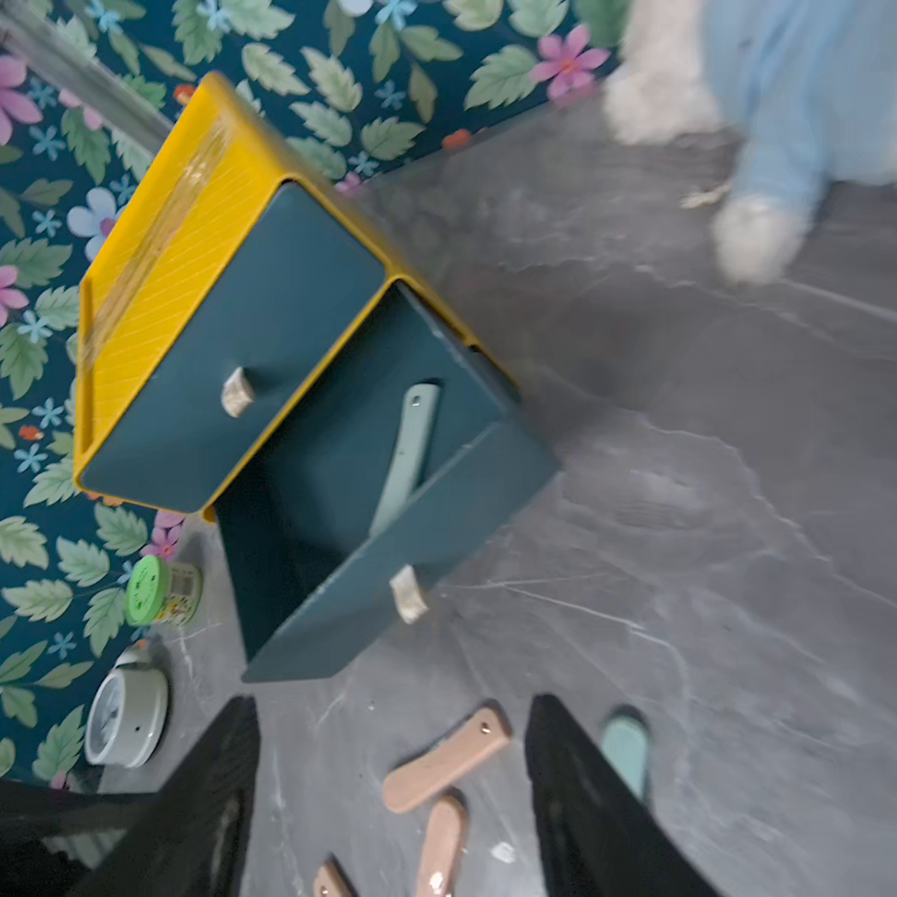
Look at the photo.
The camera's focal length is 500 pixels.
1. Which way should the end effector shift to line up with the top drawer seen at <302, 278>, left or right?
left
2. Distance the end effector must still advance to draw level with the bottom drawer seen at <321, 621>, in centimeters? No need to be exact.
12
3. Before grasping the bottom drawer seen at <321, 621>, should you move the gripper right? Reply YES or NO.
NO
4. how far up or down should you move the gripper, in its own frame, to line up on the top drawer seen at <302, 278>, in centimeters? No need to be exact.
up: 5
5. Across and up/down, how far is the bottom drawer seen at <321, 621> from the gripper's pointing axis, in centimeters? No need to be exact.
left: 3 and down: 10
